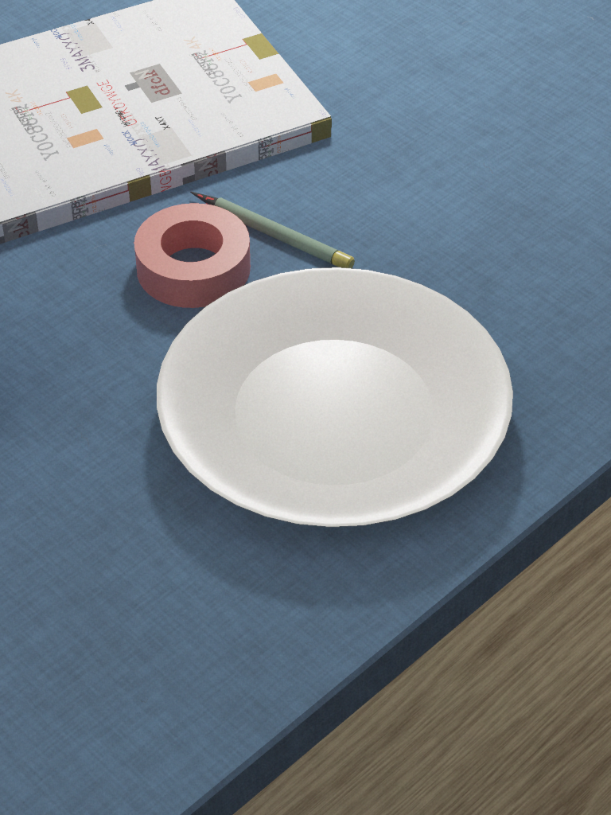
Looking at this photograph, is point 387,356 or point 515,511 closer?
point 515,511

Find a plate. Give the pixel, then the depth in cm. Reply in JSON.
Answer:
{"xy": [334, 397], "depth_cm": 88.0}

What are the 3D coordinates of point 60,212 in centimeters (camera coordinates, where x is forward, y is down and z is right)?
(96.7, -10.3, -12.9)

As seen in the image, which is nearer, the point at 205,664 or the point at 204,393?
the point at 205,664

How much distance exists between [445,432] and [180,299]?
0.521 ft

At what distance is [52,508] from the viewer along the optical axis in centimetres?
83.8

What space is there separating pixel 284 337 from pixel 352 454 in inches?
3.21

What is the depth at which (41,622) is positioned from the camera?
2.605 feet

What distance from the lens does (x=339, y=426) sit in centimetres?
86.6

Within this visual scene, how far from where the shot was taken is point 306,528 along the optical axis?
2.721 ft

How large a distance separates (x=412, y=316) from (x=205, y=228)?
12.3 cm

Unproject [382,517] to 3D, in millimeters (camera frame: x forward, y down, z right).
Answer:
(809, 49, 34)

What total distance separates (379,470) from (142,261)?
0.174 meters

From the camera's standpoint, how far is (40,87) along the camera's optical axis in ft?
3.382

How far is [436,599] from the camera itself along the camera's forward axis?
802 millimetres

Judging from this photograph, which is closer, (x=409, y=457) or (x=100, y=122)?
(x=409, y=457)

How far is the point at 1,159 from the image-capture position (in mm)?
988

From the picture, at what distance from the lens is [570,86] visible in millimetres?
1053
